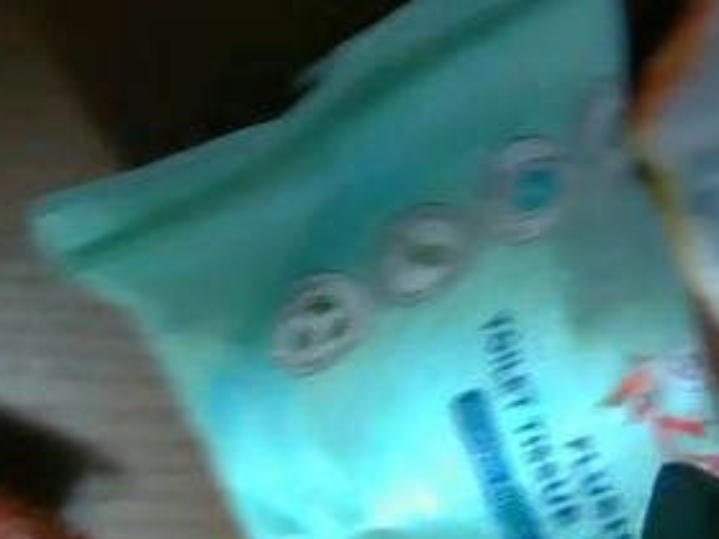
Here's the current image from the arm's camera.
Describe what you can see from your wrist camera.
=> A shiny teal packet labelled as toilet tissue fills most of the blurry view, with a row of round symbols and blue printing on it. It lies over a brownish surface with dark areas around it. Part of an orange and pale object shows at the right edge, and something reddish is in the bottom left corner.
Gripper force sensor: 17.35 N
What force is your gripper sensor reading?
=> My gripper force sensor reads 17.35 N.
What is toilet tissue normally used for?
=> Wiping after using the toilet.
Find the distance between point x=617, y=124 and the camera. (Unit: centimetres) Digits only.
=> 11.6
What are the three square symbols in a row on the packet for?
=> The symbols are round, not square.
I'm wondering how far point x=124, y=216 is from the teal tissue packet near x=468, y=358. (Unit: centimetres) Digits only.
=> 5.0
